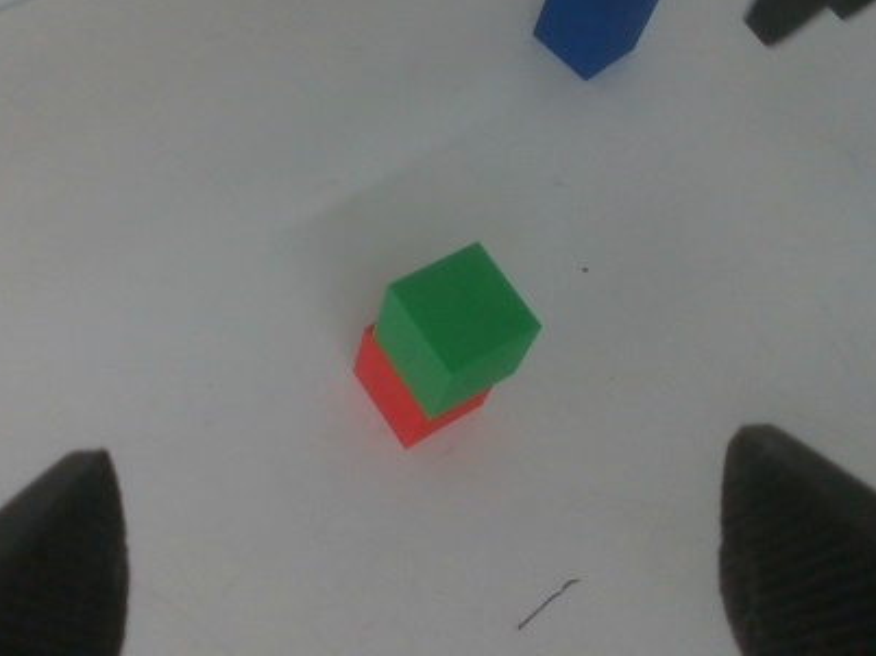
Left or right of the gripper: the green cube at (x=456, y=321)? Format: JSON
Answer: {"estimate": "right"}
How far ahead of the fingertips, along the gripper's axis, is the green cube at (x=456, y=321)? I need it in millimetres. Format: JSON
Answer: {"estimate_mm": 289}
